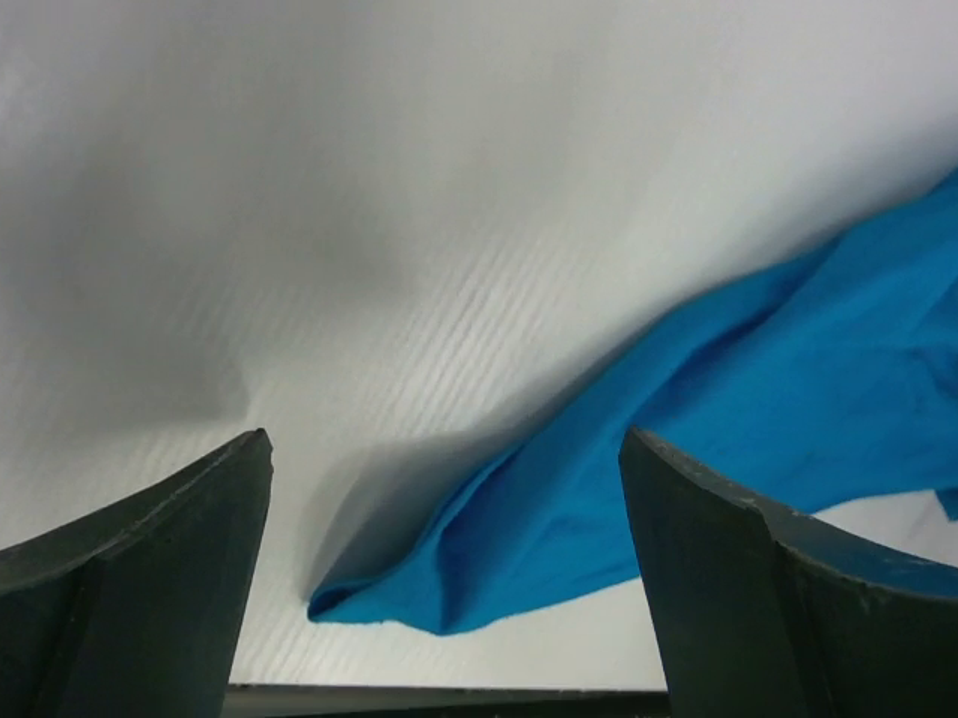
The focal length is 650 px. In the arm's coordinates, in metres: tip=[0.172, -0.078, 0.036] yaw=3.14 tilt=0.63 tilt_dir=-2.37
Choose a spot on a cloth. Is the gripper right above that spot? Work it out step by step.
Cloth: pixel (865, 374)
Going straight down, the gripper lands at: (389, 381)
Error right in the image ≈ 0.224 m
Error up in the image ≈ -0.049 m
Image right, in the arm's axes = (cos(yaw), sin(yaw)) = (cos(3.14), sin(3.14)) = (-1.000, 0.002)
Image up, in the arm's axes = (-sin(yaw), cos(yaw)) = (-0.002, -1.000)
Move = error right * image right + error up * image up = 0.224 * (-1.000, 0.002) + (-0.049) * (-0.002, -1.000) = (-0.224, 0.049) m
Target = tip + move = (0.172, -0.078) + (-0.224, 0.049) = (-0.052, -0.029) m
Length of the move = sqrt((-0.224)^2 + 0.049^2) = 0.229 m
Lined up (within 0.02 m)? 0.229 >= 0.02, so no
